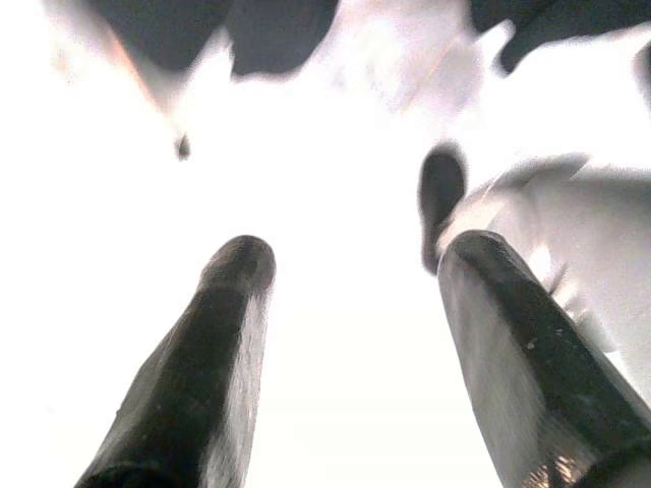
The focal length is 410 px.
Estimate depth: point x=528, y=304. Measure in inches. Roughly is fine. 3 in
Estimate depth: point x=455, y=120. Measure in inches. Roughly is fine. 22 in
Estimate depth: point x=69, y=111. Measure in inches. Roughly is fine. 23 in
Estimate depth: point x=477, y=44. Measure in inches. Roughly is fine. 21 in
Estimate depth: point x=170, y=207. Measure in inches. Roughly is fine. 24 in
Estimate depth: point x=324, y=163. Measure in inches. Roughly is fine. 22 in
